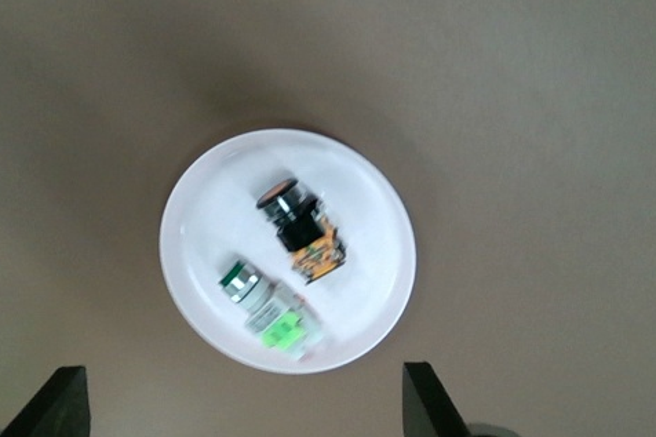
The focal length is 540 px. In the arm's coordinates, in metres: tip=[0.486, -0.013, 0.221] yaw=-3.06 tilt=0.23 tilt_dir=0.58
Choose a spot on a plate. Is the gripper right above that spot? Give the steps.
Plate: at (214, 225)
Spot straight below the gripper: (325, 195)
Offset right in the image: about -0.081 m
Offset up in the image: about -0.026 m
Image right, in the arm's axes = (cos(yaw), sin(yaw)) = (cos(-3.06), sin(-3.06)) = (-0.997, -0.082)
Image up, in the arm's axes = (-sin(yaw), cos(yaw)) = (0.082, -0.997)
Move = offset right * image right + offset up * image up = -0.081 * (-0.997, -0.082) + (-0.026) * (0.082, -0.997) = (0.079, 0.033) m
New position = tip + move = (0.486, -0.013) + (0.079, 0.033) = (0.565, 0.020) m
Length of the move = sqrt(0.079^2 + 0.033^2) = 0.086 m
Lined up (within 0.02 m)? 0.086 >= 0.02, so no
